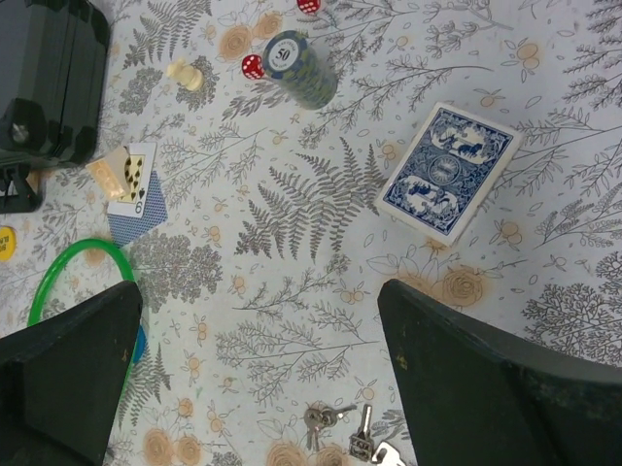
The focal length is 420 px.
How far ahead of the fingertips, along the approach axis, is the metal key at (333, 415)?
Roughly 0.025 meters.
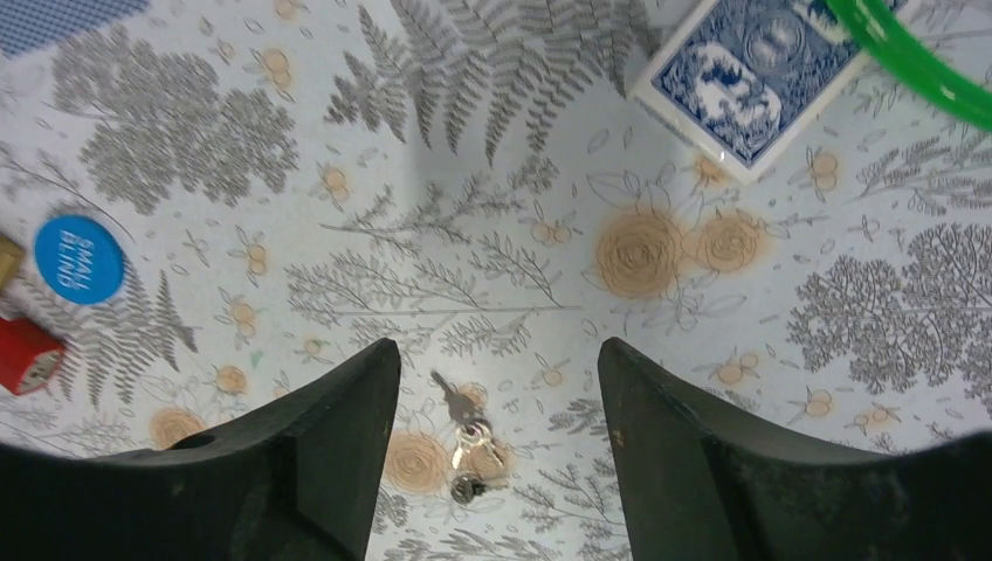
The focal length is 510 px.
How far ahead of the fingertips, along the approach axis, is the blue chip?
Roughly 0.108 meters.
